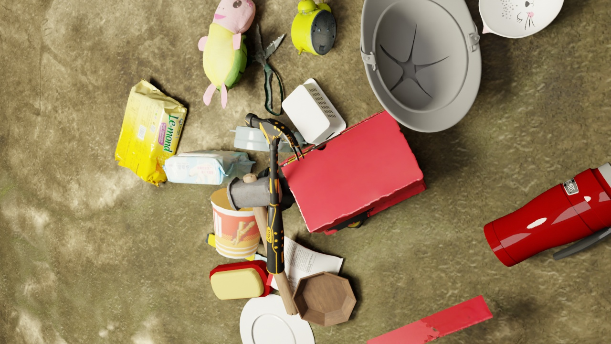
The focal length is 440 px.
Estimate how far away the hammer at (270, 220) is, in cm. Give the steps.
Edges: (271, 168), (296, 314)
Real span parallel to the image plane ~ 29.6 cm
Span in the image = sqrt((296 - 271)**2 + (314 - 168)**2) = 148 px
Depth = focal length * real span / span in the image = 440 * 29.6 / 148 = 88.0 cm
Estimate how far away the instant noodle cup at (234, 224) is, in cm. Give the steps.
Edges: (226, 188), (226, 257)
Real span parallel to the image plane ~ 15.2 cm
Span in the image = 257 - 188 = 69 px
Depth = focal length * real span / span in the image = 440 * 15.2 / 69 = 96.9 cm
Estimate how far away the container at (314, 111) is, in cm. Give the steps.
Edges: (295, 88), (331, 138)
Real span parallel to the image plane ~ 12.2 cm
Span in the image = sqrt((331 - 295)**2 + (138 - 88)**2) = 62 px
Depth = focal length * real span / span in the image = 440 * 12.2 / 62 = 86.6 cm
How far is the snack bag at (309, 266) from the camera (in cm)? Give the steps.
Edges: (284, 264), (342, 264)
Real span parallel to the image plane ~ 12.2 cm
Span in the image = 342 - 284 = 58 px
Depth = focal length * real span / span in the image = 440 * 12.2 / 58 = 92.6 cm
